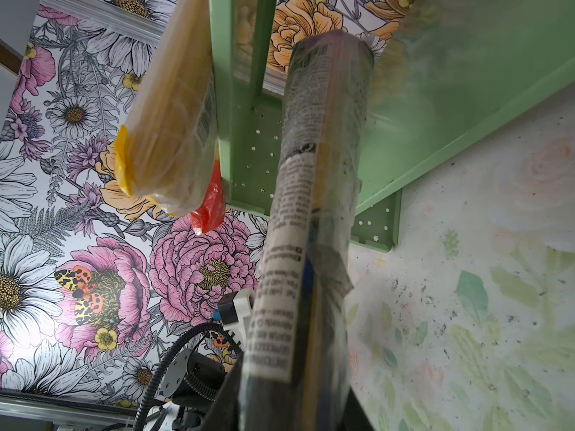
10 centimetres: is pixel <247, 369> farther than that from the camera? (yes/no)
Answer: no
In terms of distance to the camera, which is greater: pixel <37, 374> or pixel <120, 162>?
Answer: pixel <37, 374>
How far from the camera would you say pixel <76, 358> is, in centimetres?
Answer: 66.1 centimetres
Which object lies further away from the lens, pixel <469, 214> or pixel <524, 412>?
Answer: pixel <469, 214>
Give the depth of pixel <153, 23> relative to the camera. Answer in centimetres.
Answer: 70.5 centimetres
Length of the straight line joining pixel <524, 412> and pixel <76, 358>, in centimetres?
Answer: 95.0 centimetres
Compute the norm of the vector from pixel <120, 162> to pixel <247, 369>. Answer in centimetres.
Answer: 10.9 centimetres
